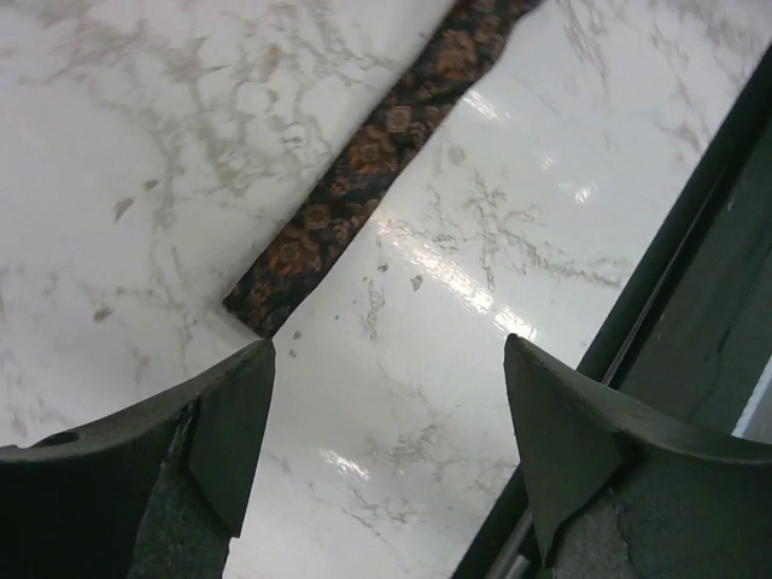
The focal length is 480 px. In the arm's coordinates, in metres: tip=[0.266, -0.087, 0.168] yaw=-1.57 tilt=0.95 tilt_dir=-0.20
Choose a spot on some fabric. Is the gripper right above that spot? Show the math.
Fabric: pixel (467, 42)
Where the gripper would land: (326, 331)
Offset right in the image ≈ 0.091 m
Offset up in the image ≈ 0.192 m
Image right, in the arm's axes = (cos(yaw), sin(yaw)) = (cos(-1.57), sin(-1.57)) = (0.001, -1.000)
Image up, in the arm's axes = (-sin(yaw), cos(yaw)) = (1.000, 0.001)
Move = offset right × image right + offset up × image up = 0.091 × (0.001, -1.000) + 0.192 × (1.000, 0.001) = (0.192, -0.091) m
Target = tip + move = (0.266, -0.087) + (0.192, -0.091) = (0.458, -0.178) m
Length of the move = √(0.192² + (-0.091)²) = 0.212 m
Lined up (within 0.02 m)? 0.212 ≥ 0.02, so no
